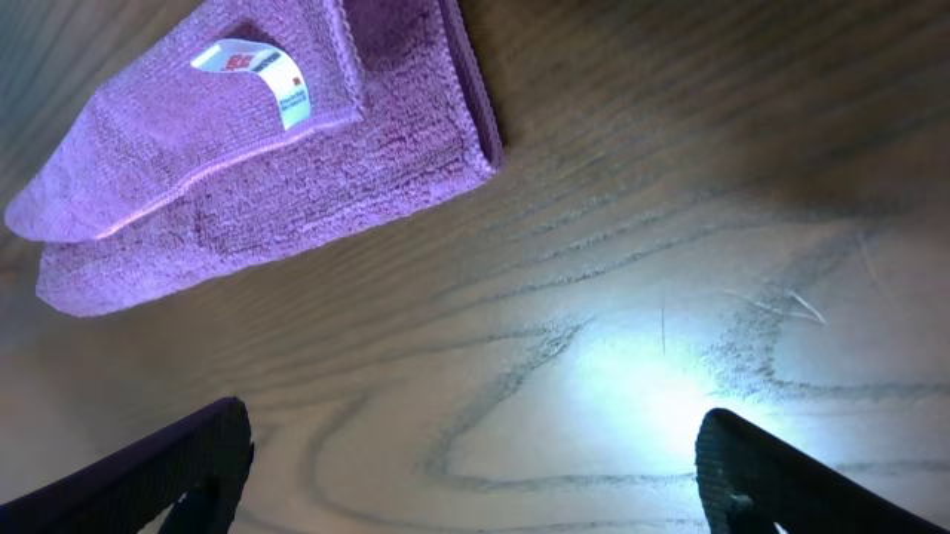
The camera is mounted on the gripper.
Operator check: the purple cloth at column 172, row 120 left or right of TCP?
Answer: Left, judging by the image.
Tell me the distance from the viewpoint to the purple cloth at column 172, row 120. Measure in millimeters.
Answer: Roughly 188 mm from the viewpoint.
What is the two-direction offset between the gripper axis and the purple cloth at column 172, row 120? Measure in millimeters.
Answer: It's 118 mm to the left and 45 mm up.
